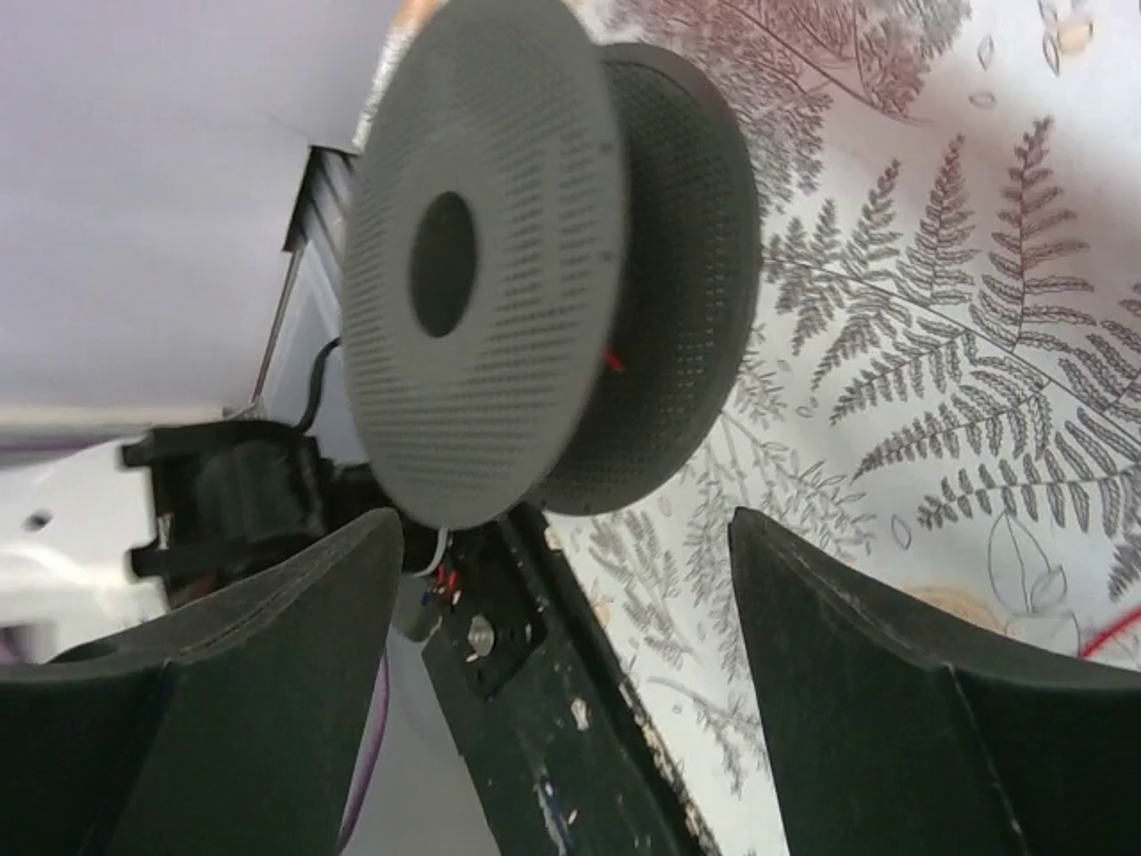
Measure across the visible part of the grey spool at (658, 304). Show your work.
Physical size ≈ 16.4 cm
Edges: (627, 503), (696, 68)
Size in the image = √((696 − 627)² + (503 − 68)²) = 440 px
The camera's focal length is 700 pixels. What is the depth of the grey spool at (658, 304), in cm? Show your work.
Depth = focal length × physical size / size in the image = 700 × 16.4 / 440 = 26.1 cm
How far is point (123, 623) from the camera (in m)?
0.27
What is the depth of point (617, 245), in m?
0.19
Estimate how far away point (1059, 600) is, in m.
0.17
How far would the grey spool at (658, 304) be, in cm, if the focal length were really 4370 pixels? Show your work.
Depth = focal length × physical size / size in the image = 4370 × 16.4 / 440 = 162.9 cm
